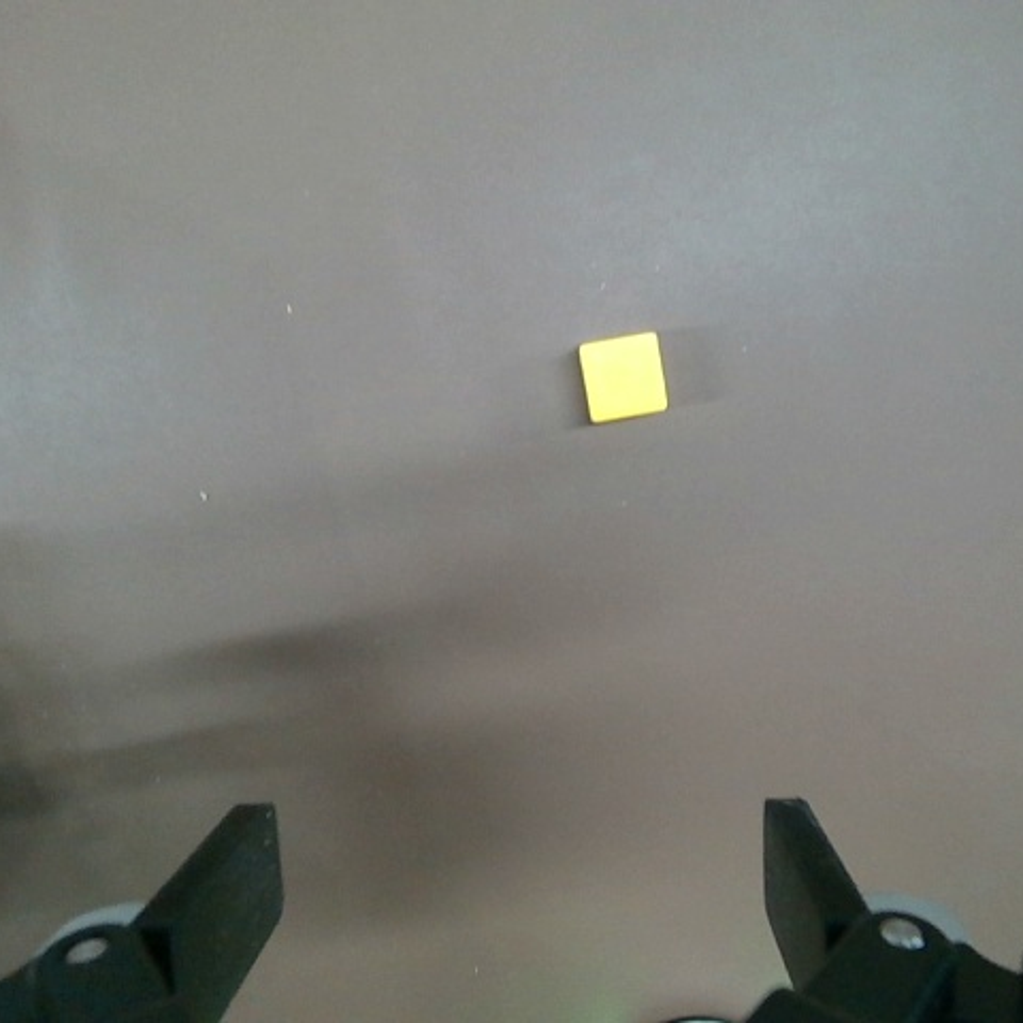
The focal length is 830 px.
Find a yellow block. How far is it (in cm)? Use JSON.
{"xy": [621, 367], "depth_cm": 52.8}
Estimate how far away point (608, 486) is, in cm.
58.7
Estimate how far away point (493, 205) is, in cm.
54.7
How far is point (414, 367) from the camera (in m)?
0.573
